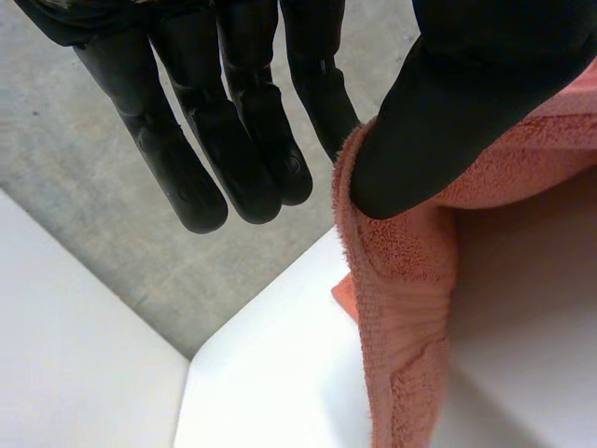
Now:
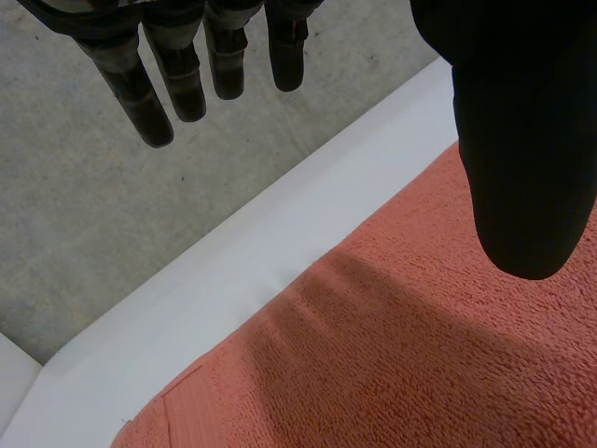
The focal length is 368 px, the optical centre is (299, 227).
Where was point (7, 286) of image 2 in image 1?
[158, 293]
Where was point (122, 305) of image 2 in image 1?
[251, 307]
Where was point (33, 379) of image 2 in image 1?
[186, 371]
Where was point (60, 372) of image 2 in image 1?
[210, 366]
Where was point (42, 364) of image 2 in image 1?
[189, 359]
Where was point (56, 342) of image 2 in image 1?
[197, 340]
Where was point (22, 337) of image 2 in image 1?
[171, 336]
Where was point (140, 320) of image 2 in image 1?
[275, 320]
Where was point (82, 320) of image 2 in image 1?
[216, 321]
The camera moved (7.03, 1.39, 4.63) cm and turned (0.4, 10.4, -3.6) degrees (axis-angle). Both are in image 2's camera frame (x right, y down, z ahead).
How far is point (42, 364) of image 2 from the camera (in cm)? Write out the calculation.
Match in image 1: (189, 359)
Lens distortion: small
Corrected for the turn = (189, 359) rotated by (-0.4, -10.4, 3.6) degrees = (102, 362)
Parallax in x = 102 − 42 = 60 px
Pixels from centre = 102 − 299 = -197 px
Depth = (focal length × move right − pixels from centre × move ahead) / parallax = (368 × 7.03 − (-197) × 4.63) / 60 = (2587.04 − (-912.11)) / 60 = 3499.15 / 60 = 58.3 cm
